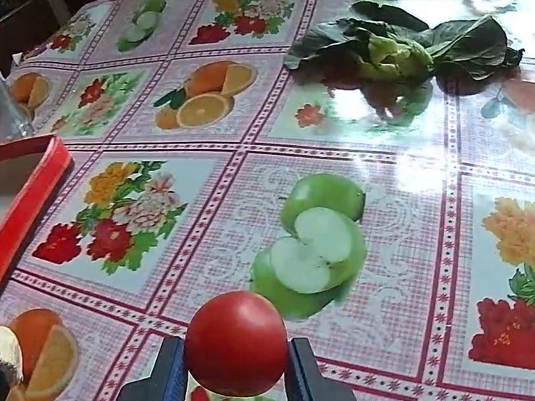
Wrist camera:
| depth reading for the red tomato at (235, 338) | 11 cm |
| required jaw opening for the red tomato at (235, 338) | 3 cm |
